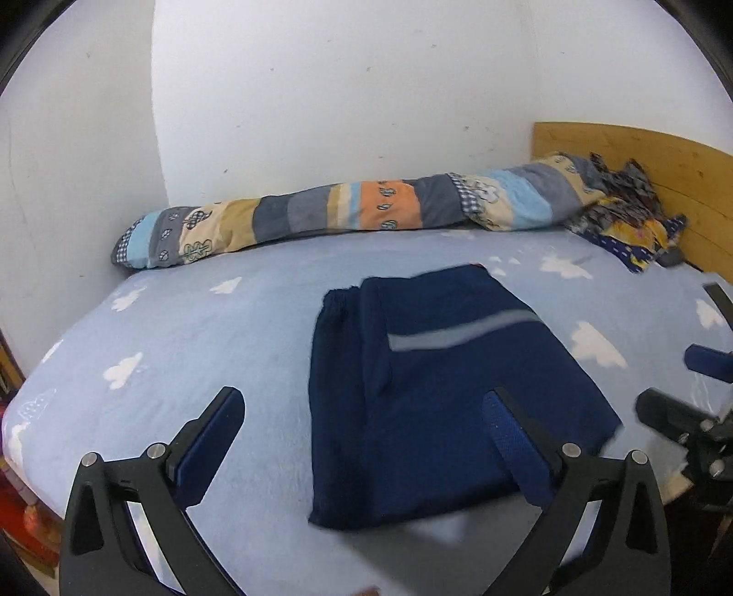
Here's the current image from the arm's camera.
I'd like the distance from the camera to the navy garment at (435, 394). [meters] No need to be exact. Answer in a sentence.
The distance from the camera to the navy garment at (435, 394) is 0.23m.

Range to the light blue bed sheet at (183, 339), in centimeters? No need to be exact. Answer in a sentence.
Relative to the camera, the light blue bed sheet at (183, 339) sits at a depth of 41cm.

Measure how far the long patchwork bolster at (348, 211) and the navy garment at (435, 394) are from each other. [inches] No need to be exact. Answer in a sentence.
The estimated distance from the navy garment at (435, 394) to the long patchwork bolster at (348, 211) is 25in.

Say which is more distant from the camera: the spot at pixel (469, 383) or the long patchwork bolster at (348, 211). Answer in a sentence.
Of the two, the spot at pixel (469, 383) and the long patchwork bolster at (348, 211), the farther is the long patchwork bolster at (348, 211).

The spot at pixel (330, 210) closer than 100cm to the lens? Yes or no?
Yes

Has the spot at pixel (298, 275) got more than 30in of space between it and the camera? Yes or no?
No

